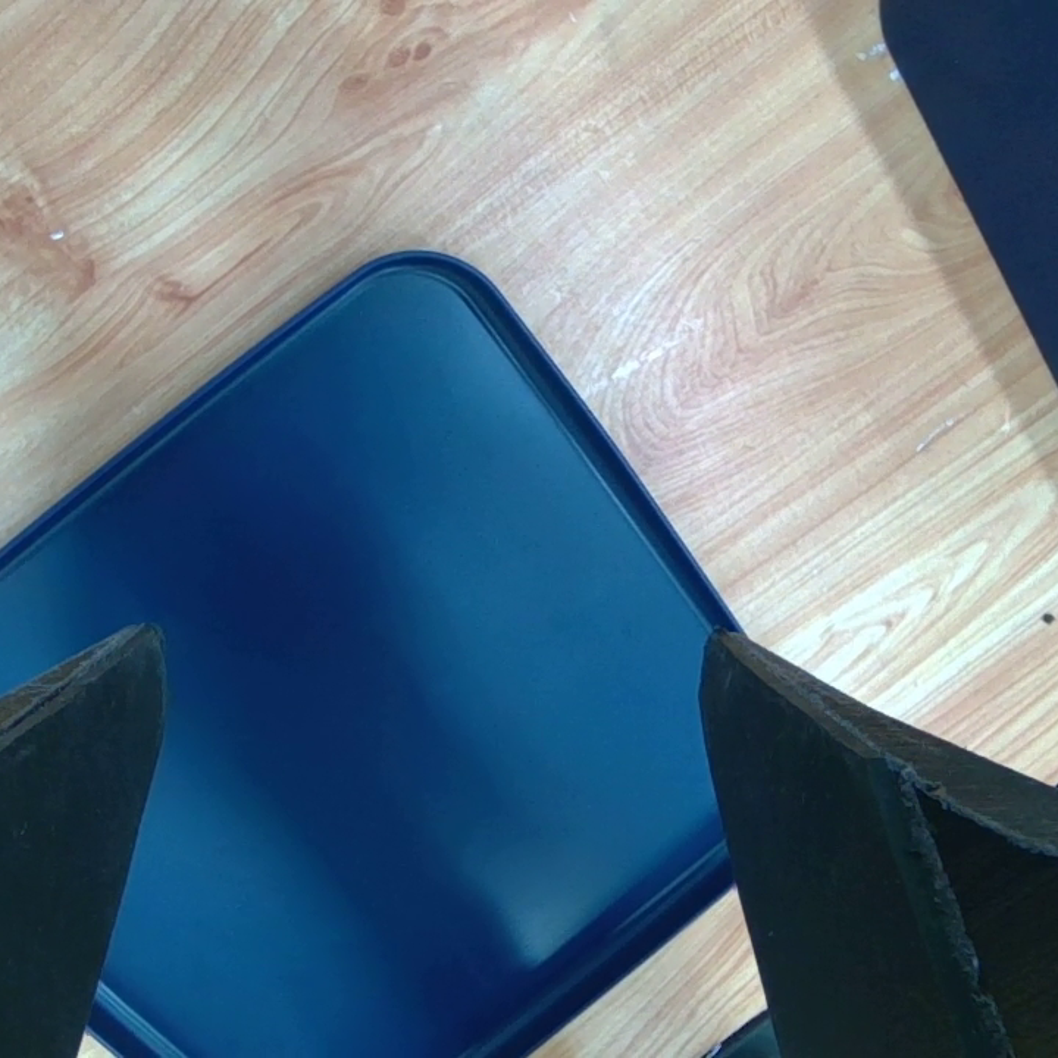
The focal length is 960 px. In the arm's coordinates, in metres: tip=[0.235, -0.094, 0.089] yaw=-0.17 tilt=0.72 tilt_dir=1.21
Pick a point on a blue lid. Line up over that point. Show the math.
Blue lid: pixel (432, 847)
Spot straight below the gripper: (377, 558)
Gap right in the image: about 0.014 m
Gap up in the image: about -0.078 m
Image right, in the arm's axes = (cos(yaw), sin(yaw)) = (cos(-0.17), sin(-0.17)) = (0.986, -0.169)
Image up, in the arm's axes = (-sin(yaw), cos(yaw)) = (0.169, 0.986)
Move = gap right * image right + gap up * image up = 0.014 * (0.986, -0.169) + (-0.078) * (0.169, 0.986) = (0.001, -0.079) m
New position = tip + move = (0.235, -0.094) + (0.001, -0.079) = (0.236, -0.173) m
Length of the move = sqrt(0.001^2 + (-0.079)^2) = 0.079 m
Lined up before the move (within 0.02 m)? 0.079 >= 0.02, so no
